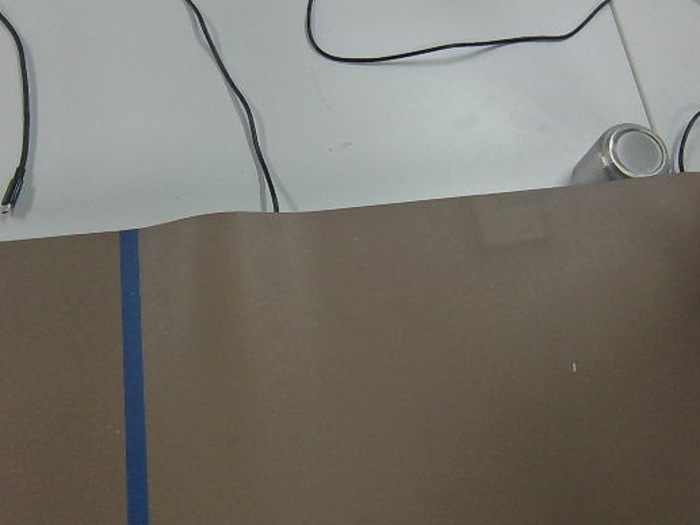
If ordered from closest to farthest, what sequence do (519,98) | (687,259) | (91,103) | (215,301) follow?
(215,301), (687,259), (91,103), (519,98)

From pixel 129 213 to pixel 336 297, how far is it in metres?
0.204

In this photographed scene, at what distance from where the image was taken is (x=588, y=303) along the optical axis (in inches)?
14.29

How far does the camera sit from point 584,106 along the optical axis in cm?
53.5

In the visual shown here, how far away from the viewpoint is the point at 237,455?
323 millimetres

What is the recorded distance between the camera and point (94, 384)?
0.329m

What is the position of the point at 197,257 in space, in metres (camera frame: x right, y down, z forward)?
(-0.085, -0.003, 0.352)

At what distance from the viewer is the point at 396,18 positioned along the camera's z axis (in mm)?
550

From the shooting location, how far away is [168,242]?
35.3 cm

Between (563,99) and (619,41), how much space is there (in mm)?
88

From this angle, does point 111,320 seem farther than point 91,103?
No

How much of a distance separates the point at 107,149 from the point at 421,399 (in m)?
0.314

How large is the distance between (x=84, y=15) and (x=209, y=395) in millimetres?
368

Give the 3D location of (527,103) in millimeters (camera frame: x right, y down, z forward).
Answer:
(151, -136, 532)

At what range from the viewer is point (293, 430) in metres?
0.329

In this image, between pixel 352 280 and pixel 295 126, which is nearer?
pixel 352 280

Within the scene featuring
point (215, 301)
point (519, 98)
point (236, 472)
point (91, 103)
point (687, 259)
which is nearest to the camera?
point (236, 472)

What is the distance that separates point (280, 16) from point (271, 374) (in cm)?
34.0

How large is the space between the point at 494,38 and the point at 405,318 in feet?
1.047

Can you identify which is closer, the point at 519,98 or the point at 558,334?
the point at 558,334

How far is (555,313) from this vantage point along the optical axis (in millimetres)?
360

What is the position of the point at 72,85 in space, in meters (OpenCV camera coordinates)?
(-0.220, -0.140, 0.503)

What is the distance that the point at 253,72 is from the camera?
52.0cm
